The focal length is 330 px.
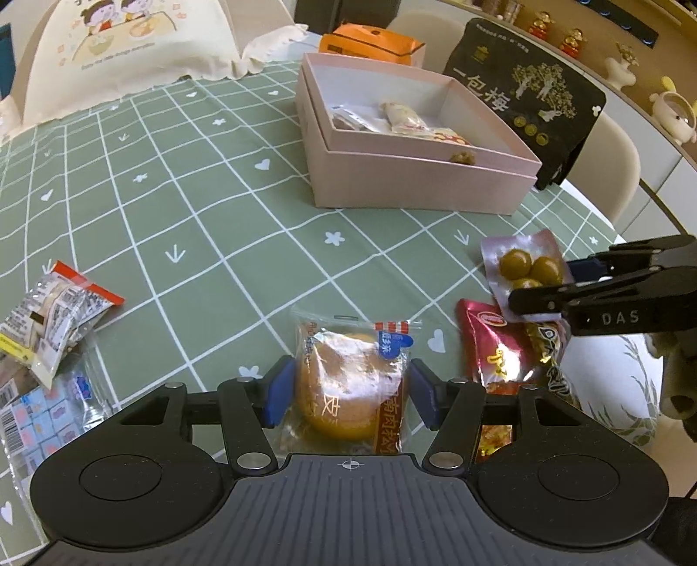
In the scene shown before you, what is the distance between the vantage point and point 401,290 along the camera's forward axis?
21.0 cm

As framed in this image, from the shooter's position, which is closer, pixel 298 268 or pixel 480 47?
pixel 298 268

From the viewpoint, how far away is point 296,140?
0.952 ft

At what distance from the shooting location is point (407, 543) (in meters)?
0.040

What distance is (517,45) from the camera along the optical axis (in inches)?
11.43

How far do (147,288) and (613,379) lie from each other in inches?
14.21

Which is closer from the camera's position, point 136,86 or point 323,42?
point 136,86

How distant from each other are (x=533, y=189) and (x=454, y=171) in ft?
0.615

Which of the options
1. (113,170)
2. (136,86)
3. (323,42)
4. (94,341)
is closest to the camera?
(94,341)

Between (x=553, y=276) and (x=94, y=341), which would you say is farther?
(x=553, y=276)

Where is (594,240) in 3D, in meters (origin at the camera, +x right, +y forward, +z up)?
(0.301, 0.312, 0.058)

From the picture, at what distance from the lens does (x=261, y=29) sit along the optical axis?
43.4 centimetres

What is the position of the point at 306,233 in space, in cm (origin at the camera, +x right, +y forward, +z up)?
(-2.9, 22.2, 3.7)

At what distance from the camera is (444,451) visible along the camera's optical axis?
0.064m

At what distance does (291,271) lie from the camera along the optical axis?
20.2 cm

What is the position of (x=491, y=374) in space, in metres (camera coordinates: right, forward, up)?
(0.085, 0.176, -0.052)

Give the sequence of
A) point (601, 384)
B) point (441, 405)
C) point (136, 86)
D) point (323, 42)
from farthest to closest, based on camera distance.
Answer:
point (323, 42) > point (136, 86) > point (601, 384) > point (441, 405)

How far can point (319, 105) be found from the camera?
219 mm

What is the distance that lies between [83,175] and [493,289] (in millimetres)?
374

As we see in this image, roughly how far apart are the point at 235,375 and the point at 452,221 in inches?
8.19

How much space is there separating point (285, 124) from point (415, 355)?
263mm

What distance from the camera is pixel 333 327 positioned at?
15.1cm

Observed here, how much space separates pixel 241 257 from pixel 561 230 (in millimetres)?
326
